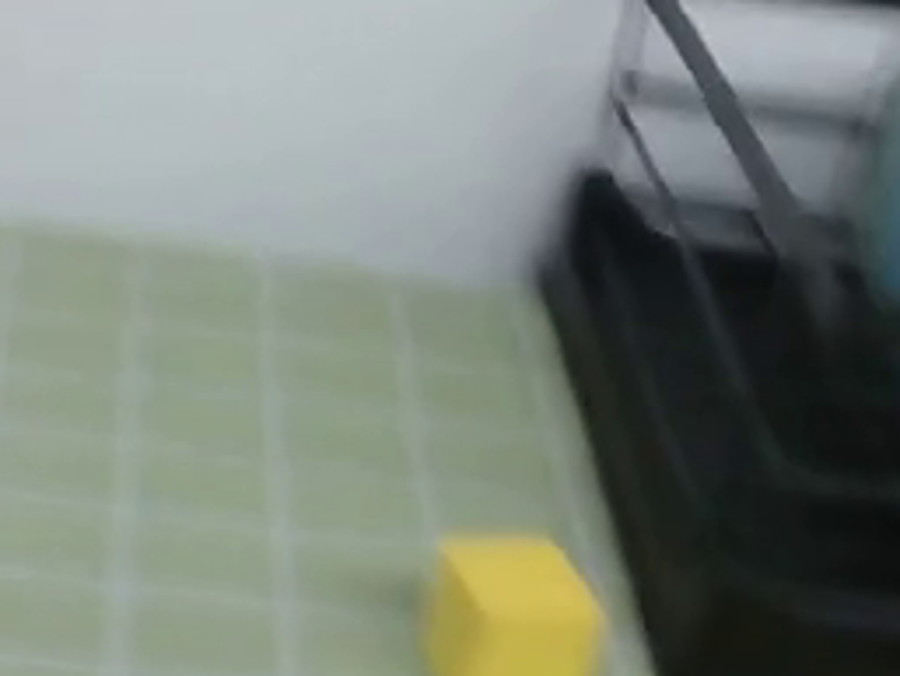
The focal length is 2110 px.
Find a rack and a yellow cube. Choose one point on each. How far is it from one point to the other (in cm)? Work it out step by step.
Rack: at (810, 590), depth: about 60.9 cm
Yellow cube: at (516, 625), depth: about 58.5 cm
Difference across the image: about 8.8 cm
Depth difference = 60.9 - 58.5 = 2.4 cm
Straight-line distance = sqrt(difference across the image^2 + depth difference^2) = sqrt(8.8^2 + 2.4^2) = 9.1 cm
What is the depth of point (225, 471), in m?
0.711
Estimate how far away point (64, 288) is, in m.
0.816
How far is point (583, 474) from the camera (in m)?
0.737
